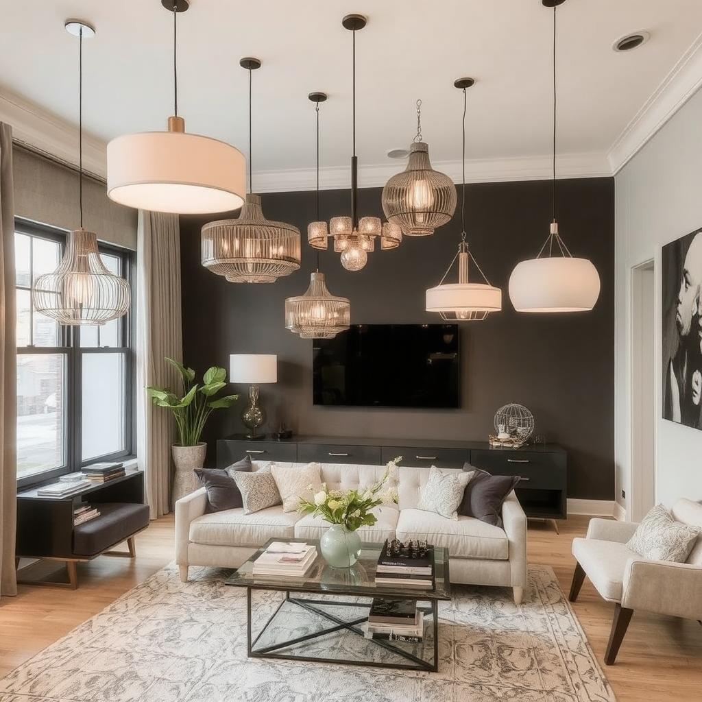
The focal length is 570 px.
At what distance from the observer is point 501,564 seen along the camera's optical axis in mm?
3467

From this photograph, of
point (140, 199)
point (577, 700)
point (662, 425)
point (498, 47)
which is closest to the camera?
point (140, 199)

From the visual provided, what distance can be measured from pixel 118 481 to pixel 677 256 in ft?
13.9

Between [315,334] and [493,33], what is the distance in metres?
1.94

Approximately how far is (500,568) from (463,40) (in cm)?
309

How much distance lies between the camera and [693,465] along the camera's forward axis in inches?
136

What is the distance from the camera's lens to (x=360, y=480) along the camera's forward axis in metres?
4.28

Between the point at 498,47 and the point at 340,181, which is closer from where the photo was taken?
the point at 498,47

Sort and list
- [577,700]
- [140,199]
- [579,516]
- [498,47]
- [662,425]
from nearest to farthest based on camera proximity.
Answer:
[140,199] < [577,700] < [498,47] < [662,425] < [579,516]

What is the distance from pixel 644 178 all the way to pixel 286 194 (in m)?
3.27

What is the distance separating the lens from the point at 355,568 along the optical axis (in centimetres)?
301

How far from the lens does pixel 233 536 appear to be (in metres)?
3.75

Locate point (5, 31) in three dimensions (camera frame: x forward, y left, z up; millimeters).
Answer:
(3068, 1860, 1723)

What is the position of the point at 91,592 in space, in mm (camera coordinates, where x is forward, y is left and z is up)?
(3668, 1671, -1557)

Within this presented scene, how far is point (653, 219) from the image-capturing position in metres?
4.23

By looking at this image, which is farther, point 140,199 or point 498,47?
point 498,47

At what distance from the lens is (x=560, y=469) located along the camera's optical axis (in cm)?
490

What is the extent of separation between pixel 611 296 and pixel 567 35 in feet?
9.06

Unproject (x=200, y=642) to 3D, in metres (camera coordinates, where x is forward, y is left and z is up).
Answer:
(2.98, 0.79, -1.53)

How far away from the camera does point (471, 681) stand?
2.63m

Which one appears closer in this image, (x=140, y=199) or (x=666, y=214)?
(x=140, y=199)

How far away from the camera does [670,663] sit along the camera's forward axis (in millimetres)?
2797

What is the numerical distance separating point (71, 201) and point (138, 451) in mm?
2266
